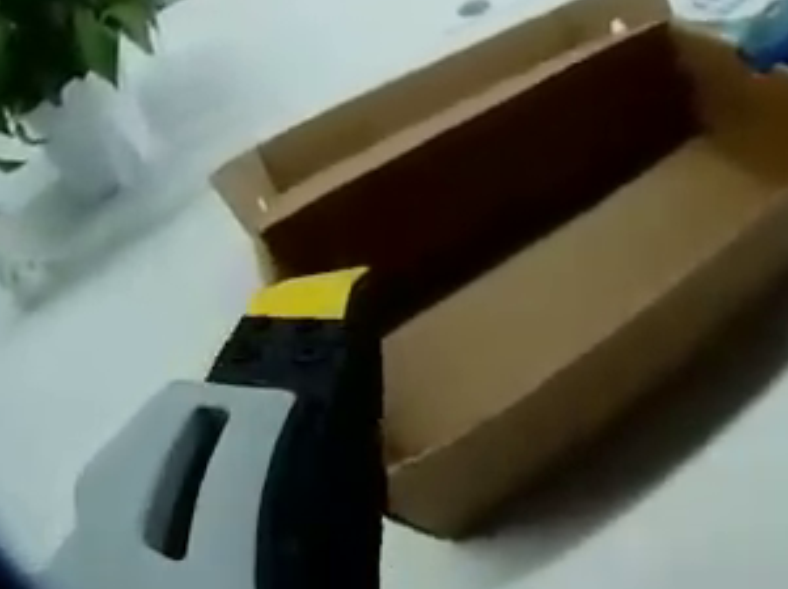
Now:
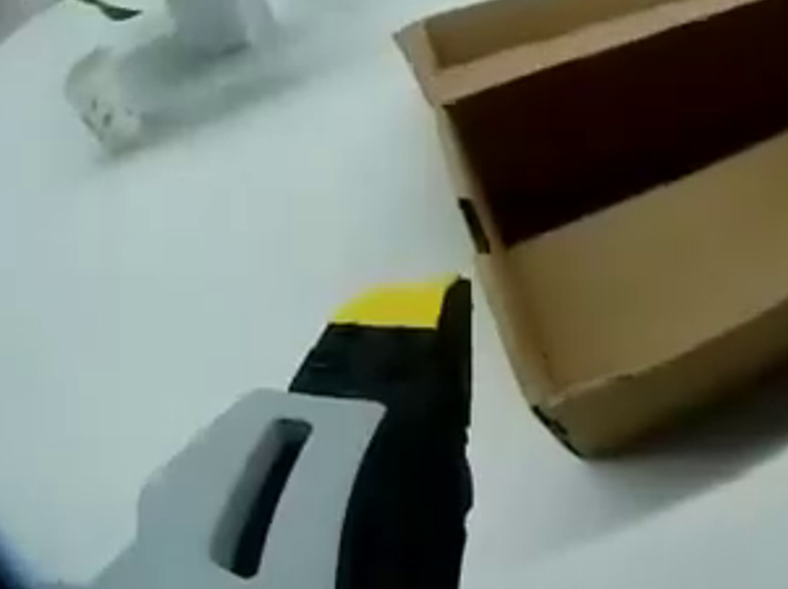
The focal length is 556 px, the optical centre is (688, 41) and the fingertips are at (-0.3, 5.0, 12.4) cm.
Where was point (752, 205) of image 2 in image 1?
[570, 272]
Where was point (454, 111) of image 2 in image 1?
[271, 236]
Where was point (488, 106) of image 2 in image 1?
[307, 224]
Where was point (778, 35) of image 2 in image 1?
[578, 105]
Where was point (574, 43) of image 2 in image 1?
[389, 146]
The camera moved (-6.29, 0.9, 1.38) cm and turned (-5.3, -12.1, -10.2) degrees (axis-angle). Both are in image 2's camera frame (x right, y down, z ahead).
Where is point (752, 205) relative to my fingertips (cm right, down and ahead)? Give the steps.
In image 1: (570, 272)
Lens distortion: too large to triangulate
Estimated depth ≈ 29.8 cm
Right of the camera ≈ 3.6 cm
Down from the camera ≈ 9.1 cm
From the fingertips = (right, down, depth) - fingertips = (3.6, 9.1, 29.8) - (-0.3, 5.0, 12.4) = (3.9, 4.1, 17.4) cm
Would closing now pinch that exact spot? no
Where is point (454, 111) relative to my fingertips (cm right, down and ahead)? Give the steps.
In image 1: (271, 236)
Lens distortion: too large to triangulate
Estimated depth ≈ 24.0 cm
Right of the camera ≈ -10.9 cm
Down from the camera ≈ 3.2 cm
From the fingertips = (right, down, depth) - fingertips = (-10.9, 3.2, 24.0) - (-0.3, 5.0, 12.4) = (-10.6, -1.8, 11.6) cm
Would closing now pinch that exact spot? no
